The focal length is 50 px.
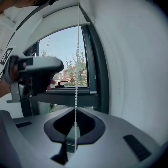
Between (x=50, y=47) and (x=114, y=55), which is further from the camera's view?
(x=50, y=47)

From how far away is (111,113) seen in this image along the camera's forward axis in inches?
6.82

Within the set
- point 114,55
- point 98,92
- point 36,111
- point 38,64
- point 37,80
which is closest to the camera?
point 38,64

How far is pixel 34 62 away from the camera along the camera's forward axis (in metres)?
0.064

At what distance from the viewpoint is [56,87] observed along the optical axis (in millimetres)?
506

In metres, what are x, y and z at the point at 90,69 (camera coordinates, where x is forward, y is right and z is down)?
(0.246, 0.033, -0.074)

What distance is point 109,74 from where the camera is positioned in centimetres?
19.2

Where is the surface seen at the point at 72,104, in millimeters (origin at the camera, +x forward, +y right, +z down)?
(260, -59, 113)

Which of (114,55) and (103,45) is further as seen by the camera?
(103,45)

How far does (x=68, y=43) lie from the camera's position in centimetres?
42.3

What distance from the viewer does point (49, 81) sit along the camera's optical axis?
11.8 cm

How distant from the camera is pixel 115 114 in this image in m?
0.141

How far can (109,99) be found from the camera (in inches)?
7.75

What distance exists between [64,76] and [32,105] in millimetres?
553

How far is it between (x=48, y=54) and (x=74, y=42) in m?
0.336

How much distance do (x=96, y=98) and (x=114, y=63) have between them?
18.0 centimetres

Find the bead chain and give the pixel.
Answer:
(77,82)

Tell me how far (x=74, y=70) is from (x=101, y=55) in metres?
0.313
